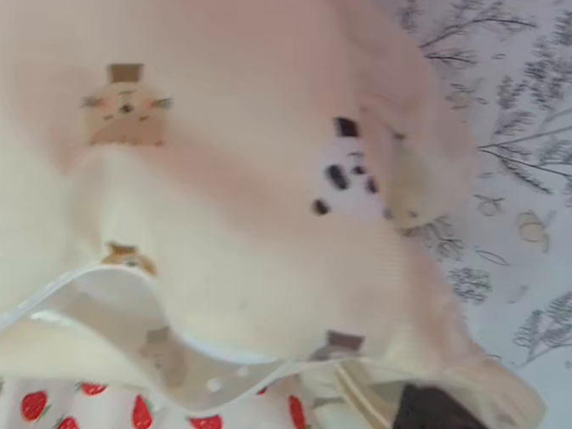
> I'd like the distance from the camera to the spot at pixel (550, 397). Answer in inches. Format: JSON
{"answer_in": 13.2}
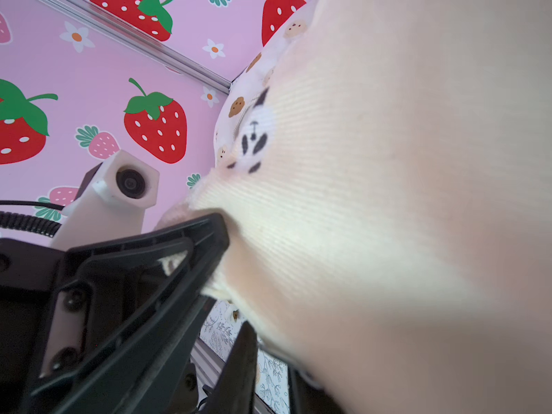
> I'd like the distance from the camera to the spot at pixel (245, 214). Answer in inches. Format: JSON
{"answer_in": 3.3}
